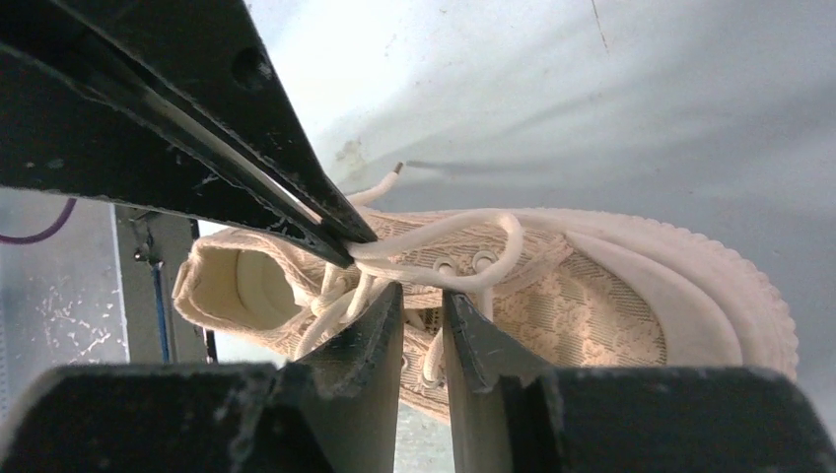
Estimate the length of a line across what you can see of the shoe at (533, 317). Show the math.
Real size ≈ 22.5 cm
Opposite edges: (192, 249), (794, 370)
Size in the image = √((794 - 192)² + (370 - 249)²) = 614 px
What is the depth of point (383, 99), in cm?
24.3
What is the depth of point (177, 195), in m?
0.090
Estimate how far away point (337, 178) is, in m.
0.262
